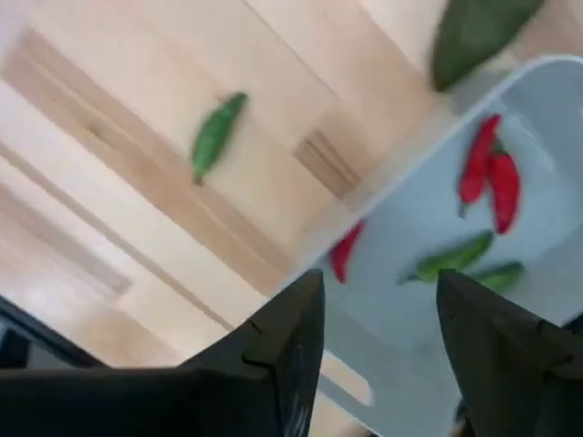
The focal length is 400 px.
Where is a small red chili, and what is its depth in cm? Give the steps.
Location: (504, 175)
Edge pixels: (499, 143), (511, 225)
Size in pixels = √((511 − 499)² + (225 − 143)²) = 83 px
True size ≈ 5.1 cm
Distance from the camera = focal length × true size ÷ size in pixels = 400 × 5.1 ÷ 83 = 24.6 cm
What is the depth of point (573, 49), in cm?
21.6
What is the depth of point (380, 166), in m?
0.243
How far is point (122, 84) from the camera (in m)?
0.227
